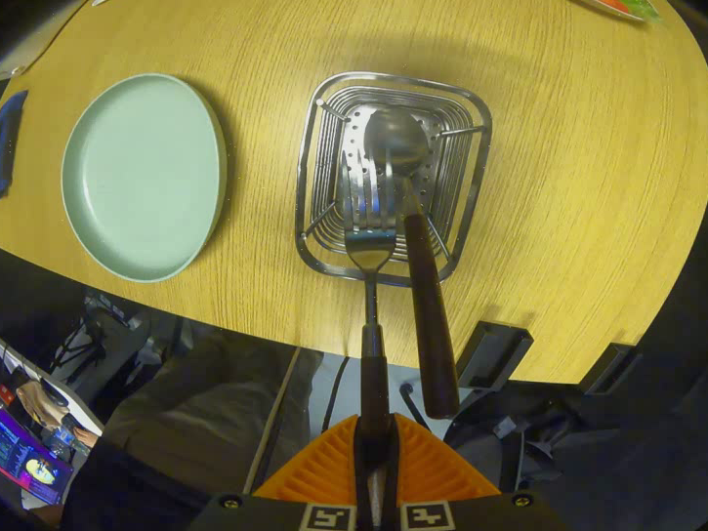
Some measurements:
Prompt: Guess how far the spot at (229, 244) is from the lens. A rough figure will do. Write numbers in words.
Response: Twenty-six centimetres

Prompt: Find the distance between the spot at (481, 444) and the camera. A rough figure will do. Write numbers in words.
Response: Fifty-one centimetres

Prompt: Estimate the distance from the camera to the spot at (487, 371). A rough figure will do. Write numbers in words.
Response: Twenty-six centimetres

Prompt: Tell me the distance from the viewpoint to the spot at (542, 325). A rough figure will do. Write numbers in words.
Response: Twenty-five centimetres

Prompt: quick check: the spot at (509, 118) or the spot at (421, 454) closer to cam?
Response: The spot at (421, 454)

